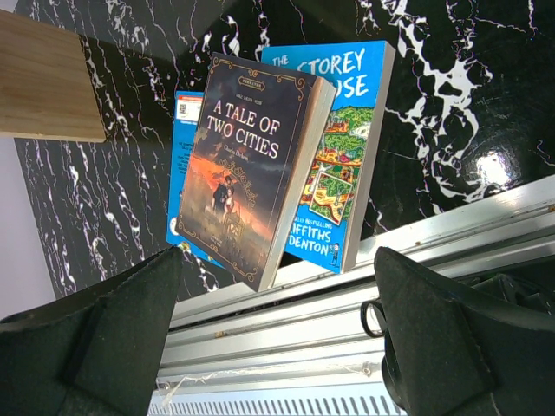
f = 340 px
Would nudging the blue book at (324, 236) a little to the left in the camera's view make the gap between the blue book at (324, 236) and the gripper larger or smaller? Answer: Smaller.
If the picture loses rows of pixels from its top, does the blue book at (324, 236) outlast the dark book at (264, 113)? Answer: Yes.
